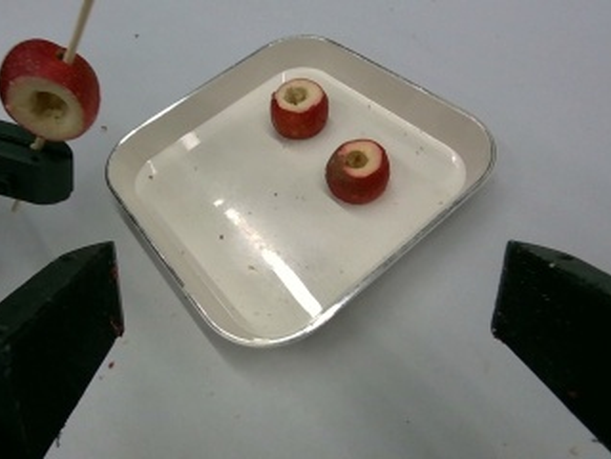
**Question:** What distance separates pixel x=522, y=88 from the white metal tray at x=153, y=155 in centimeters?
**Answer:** The distance is about 20.3 cm.

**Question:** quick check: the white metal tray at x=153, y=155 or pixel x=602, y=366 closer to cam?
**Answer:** Pixel x=602, y=366 is closer to the camera.

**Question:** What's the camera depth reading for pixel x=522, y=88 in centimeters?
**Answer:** Pixel x=522, y=88 sits about 22.9 cm away.

